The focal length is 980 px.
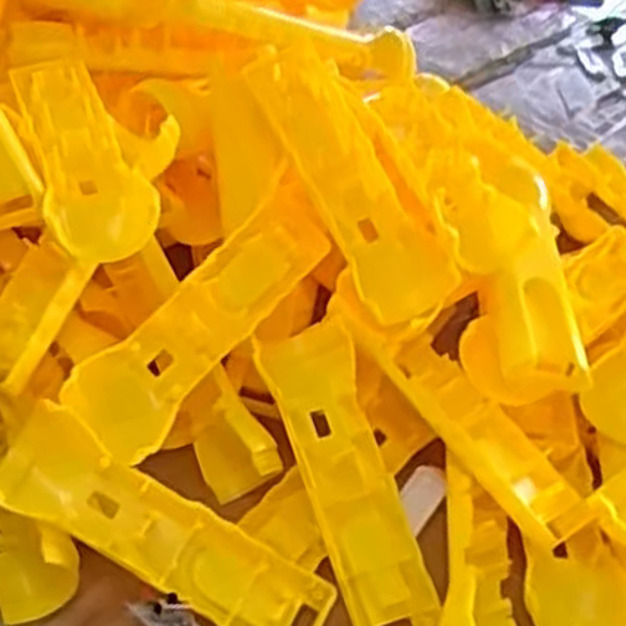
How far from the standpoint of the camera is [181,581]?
0.438 meters

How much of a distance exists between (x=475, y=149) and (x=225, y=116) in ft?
0.479

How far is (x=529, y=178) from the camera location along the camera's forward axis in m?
0.594

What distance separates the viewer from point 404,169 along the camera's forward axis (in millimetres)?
558

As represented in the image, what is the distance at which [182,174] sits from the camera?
62.2 cm

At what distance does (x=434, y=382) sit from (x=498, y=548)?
0.087 meters

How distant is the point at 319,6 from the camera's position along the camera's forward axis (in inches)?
26.81

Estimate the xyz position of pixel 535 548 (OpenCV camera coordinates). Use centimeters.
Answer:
(10.6, 11.3, 47.4)

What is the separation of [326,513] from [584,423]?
16.3 centimetres

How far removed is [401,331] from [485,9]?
0.551 meters

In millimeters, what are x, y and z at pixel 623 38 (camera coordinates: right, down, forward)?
(285, -252, 944)

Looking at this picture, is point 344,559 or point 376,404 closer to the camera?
point 344,559

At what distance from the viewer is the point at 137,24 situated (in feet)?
1.940

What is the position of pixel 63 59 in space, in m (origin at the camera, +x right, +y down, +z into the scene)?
(-0.140, -0.142, 0.547)

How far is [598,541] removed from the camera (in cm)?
49.1

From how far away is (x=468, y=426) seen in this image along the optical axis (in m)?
0.491

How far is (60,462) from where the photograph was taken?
0.443 meters

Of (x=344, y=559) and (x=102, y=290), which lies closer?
(x=344, y=559)

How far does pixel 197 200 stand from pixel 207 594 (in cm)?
28.6

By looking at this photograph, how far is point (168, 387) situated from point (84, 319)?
0.064 metres
